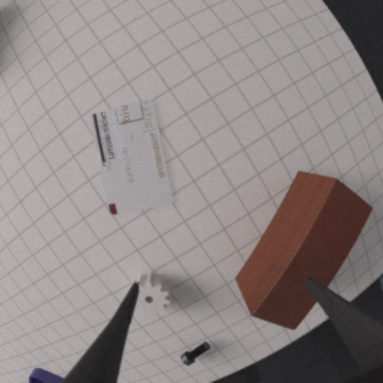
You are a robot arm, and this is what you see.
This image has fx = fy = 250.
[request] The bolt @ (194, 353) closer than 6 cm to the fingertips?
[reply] No
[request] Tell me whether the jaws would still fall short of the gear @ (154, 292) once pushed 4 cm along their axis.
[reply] Yes
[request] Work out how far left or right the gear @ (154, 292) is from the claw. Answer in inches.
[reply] Best guess: 1.9 in left.
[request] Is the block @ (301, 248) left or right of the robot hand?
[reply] I'd say right.
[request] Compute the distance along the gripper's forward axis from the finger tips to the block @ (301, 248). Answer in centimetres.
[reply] Estimated 1.0 cm.
